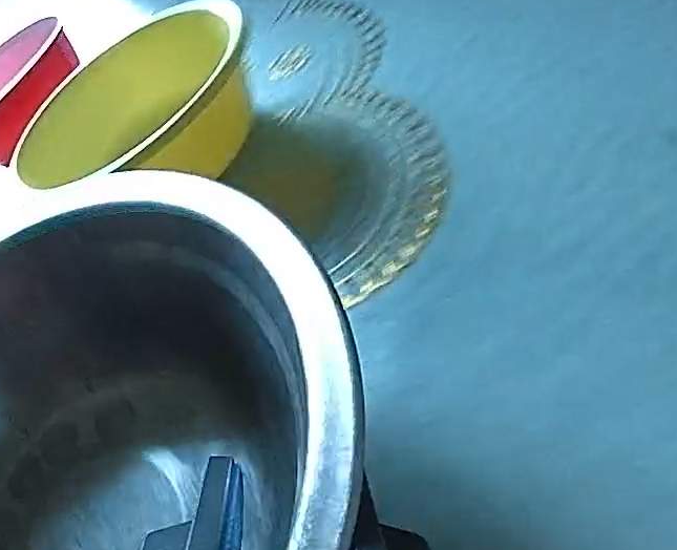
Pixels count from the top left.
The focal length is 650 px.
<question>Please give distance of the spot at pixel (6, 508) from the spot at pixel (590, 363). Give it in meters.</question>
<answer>0.179</answer>
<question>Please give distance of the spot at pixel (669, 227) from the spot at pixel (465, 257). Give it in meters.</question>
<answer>0.059</answer>
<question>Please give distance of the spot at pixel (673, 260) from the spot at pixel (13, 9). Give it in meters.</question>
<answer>0.761</answer>
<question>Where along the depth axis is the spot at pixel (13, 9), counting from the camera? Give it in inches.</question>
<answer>25.9</answer>
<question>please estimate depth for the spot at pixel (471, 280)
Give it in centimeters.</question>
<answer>17.5</answer>
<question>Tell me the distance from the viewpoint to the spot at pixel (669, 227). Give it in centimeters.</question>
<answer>15.8</answer>
